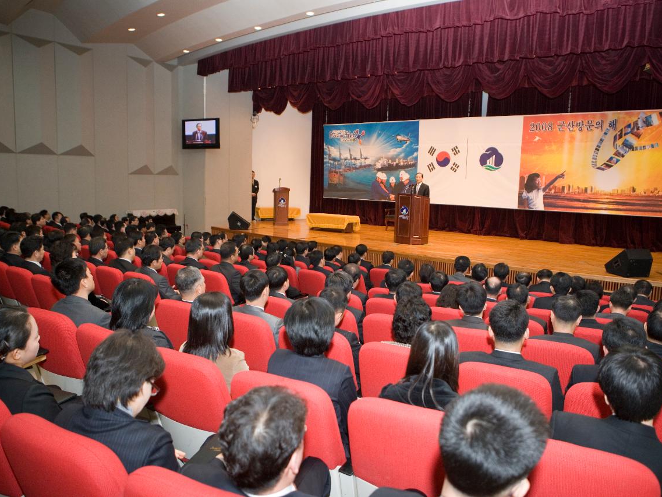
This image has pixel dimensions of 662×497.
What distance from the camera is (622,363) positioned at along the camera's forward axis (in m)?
1.67

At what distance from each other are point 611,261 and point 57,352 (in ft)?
23.4

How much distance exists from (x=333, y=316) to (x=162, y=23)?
28.6 ft

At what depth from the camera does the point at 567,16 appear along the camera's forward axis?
6.72 meters

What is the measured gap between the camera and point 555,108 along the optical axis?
10605mm

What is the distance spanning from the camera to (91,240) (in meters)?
5.54

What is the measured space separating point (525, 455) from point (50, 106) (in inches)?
432

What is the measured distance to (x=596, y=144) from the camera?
979 cm

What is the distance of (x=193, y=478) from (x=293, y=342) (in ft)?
2.94

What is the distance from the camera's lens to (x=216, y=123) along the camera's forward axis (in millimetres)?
10917

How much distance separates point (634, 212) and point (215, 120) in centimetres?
879

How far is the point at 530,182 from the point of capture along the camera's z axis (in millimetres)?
10560

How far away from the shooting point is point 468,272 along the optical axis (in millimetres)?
7686

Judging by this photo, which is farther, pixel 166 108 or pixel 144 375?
pixel 166 108

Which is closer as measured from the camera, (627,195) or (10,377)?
(10,377)

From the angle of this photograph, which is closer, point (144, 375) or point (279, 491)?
point (279, 491)

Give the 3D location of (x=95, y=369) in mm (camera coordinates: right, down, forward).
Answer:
(-721, 371, 1522)

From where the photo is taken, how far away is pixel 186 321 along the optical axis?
3006mm

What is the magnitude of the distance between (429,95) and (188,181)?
6.24m

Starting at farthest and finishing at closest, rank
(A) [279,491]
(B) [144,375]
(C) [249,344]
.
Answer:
(C) [249,344] → (B) [144,375] → (A) [279,491]

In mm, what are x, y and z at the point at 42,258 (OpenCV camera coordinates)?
(-2752, 94, 4742)

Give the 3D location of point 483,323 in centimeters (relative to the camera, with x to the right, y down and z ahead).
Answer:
(96, 47, 312)

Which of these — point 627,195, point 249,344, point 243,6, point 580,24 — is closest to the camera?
point 249,344
